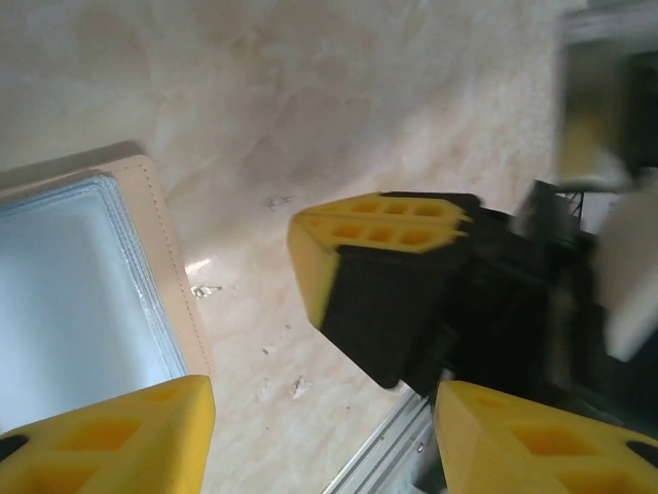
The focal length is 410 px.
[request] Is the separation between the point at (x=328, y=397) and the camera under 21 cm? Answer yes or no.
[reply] no
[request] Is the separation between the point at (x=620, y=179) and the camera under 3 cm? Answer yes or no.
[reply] no
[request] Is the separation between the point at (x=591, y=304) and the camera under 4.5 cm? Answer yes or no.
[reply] no
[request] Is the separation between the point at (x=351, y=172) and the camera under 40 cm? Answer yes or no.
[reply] yes
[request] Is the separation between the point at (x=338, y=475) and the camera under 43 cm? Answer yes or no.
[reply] yes
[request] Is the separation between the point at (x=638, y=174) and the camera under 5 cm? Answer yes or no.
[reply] no
